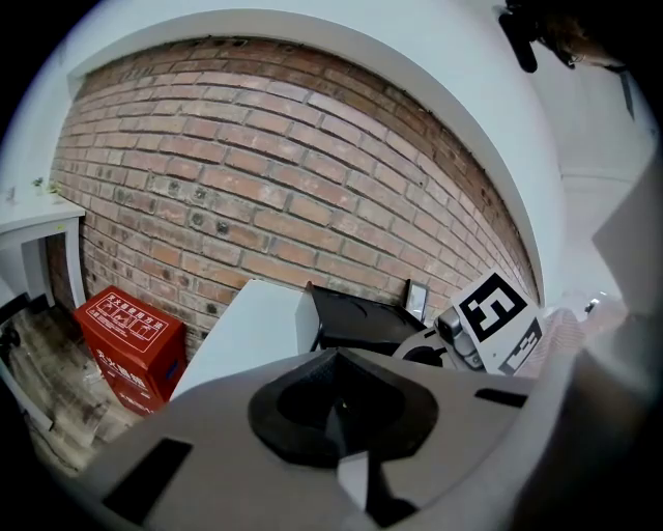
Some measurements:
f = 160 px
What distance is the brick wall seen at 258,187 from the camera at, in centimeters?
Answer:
Around 33.4 centimeters
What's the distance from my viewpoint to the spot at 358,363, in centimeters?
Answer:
Around 8.3 centimeters
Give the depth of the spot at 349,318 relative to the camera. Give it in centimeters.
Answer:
Around 23.5 centimeters
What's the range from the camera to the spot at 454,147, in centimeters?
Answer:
Around 40.5 centimeters
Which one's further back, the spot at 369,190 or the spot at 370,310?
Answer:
The spot at 369,190
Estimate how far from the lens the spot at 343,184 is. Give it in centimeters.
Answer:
Around 37.6 centimeters
